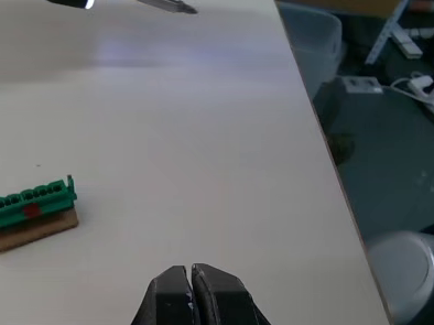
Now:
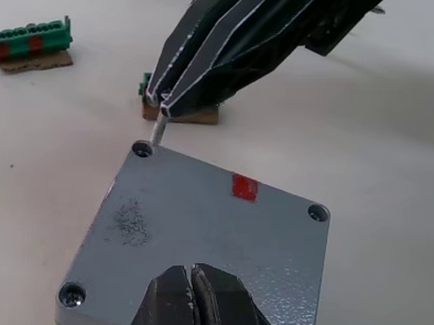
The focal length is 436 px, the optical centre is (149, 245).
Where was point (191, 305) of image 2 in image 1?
on the gripper
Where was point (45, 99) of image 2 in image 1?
out of view
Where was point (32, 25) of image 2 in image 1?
out of view
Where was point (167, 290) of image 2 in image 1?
on the gripper
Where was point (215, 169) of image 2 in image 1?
out of view
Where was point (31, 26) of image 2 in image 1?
out of view
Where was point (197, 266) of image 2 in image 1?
on the gripper
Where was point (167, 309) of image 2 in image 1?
on the gripper
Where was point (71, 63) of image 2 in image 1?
out of view
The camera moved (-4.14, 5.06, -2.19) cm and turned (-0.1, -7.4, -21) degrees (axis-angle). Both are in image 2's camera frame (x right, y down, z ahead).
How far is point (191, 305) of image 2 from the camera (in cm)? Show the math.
In image 1: it moves with the camera, so can't triangulate
Depth by eye: about 7.6 cm
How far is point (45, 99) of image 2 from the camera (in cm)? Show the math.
In image 1: out of view, so can't triangulate
Depth by eye: about 24.0 cm
